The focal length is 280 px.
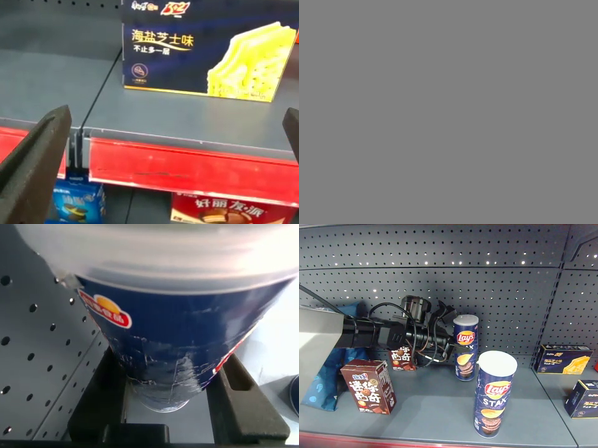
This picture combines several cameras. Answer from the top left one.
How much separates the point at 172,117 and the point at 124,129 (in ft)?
0.171

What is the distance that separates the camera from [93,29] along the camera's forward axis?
0.461 metres

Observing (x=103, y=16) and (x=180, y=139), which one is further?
(x=103, y=16)

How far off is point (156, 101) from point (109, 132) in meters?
0.071

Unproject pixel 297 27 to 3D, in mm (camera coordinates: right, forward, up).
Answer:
(143, 265, 82)

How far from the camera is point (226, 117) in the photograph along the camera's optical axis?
0.290 metres

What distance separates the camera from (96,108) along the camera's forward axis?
29.2 centimetres

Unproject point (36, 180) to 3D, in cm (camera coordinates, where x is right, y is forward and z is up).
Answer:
(-3.5, 8.6, -2.1)

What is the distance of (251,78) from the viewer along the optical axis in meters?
0.302

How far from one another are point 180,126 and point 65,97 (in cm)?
13.0

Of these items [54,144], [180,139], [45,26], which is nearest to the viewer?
[54,144]

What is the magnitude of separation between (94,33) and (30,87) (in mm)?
169

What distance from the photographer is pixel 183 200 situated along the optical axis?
618mm

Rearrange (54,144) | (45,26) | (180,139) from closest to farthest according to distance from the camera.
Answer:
(54,144)
(180,139)
(45,26)

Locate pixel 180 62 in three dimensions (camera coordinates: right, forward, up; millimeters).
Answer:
(35, 306, 55)

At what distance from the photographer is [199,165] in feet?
0.836

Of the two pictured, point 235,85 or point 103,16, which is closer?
point 235,85

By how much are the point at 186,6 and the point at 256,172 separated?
0.172 metres

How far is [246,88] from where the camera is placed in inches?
12.17

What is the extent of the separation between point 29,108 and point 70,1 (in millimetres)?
283

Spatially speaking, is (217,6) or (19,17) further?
(19,17)

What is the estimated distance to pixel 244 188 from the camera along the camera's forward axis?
255mm

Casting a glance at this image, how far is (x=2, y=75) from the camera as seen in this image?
13.19 inches
